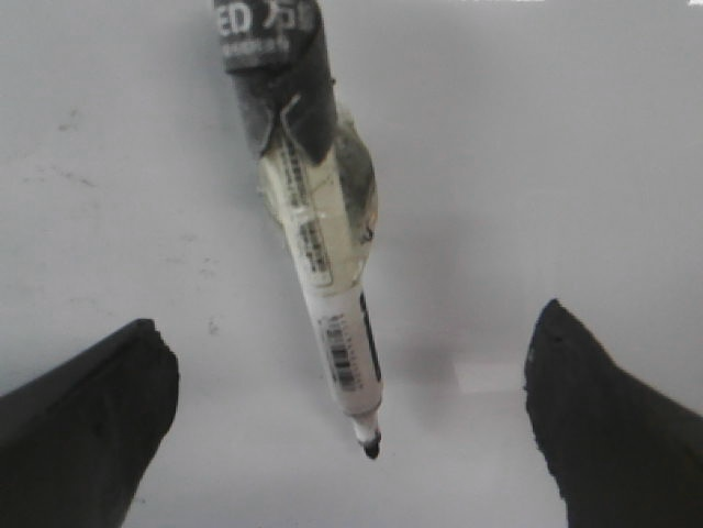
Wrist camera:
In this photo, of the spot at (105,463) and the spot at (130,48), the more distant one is the spot at (130,48).
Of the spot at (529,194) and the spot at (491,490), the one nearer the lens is the spot at (529,194).
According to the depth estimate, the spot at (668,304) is 17.0 centimeters from the camera.
